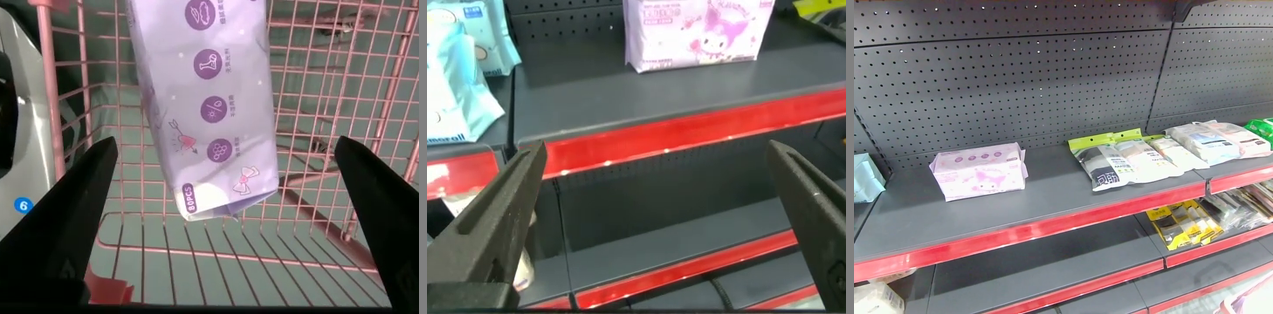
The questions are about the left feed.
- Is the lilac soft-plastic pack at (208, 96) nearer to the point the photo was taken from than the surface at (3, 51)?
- yes
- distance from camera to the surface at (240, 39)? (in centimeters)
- The camera sees the surface at (240, 39) at a depth of 19.3 cm.
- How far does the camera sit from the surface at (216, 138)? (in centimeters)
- From the lens, the surface at (216, 138) is about 21.2 cm away.
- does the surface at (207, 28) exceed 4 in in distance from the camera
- yes
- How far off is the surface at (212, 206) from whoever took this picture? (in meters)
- The distance between the lens and the surface at (212, 206) is 0.231 m.
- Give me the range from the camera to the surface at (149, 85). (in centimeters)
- In this image, the depth of the surface at (149, 85) is roughly 19.3 cm.
